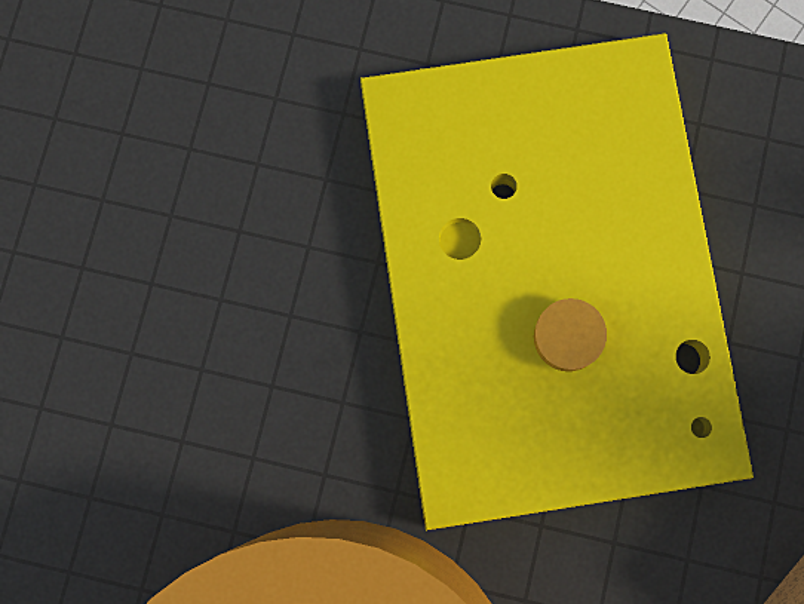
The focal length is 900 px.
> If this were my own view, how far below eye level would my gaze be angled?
80 deg
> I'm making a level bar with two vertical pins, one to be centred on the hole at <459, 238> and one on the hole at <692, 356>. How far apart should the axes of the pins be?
7 cm
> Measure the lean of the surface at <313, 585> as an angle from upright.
90 deg
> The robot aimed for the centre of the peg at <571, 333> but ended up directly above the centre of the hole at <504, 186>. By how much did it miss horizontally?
5 cm
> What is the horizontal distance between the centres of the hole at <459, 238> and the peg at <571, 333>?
4 cm
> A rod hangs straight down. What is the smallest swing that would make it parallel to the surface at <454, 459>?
90 deg
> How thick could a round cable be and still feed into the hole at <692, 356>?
1 cm
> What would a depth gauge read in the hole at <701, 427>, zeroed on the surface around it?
1 cm
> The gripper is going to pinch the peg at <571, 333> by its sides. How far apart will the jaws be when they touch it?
2 cm
